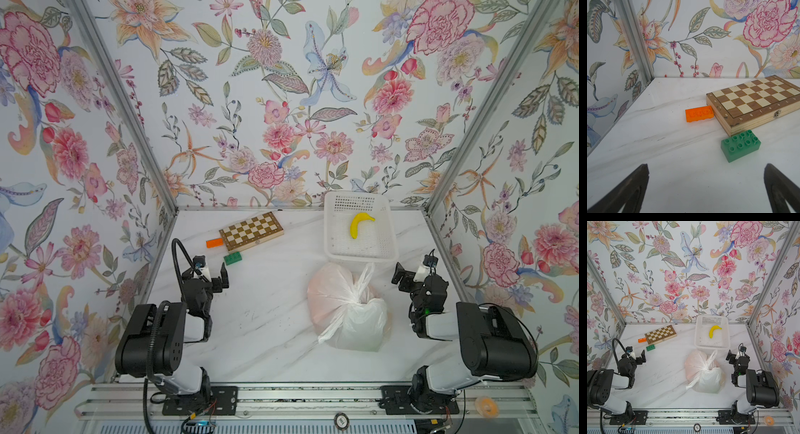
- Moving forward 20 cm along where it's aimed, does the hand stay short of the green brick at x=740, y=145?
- no
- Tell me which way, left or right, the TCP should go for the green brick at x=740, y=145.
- Going by the photo, right.
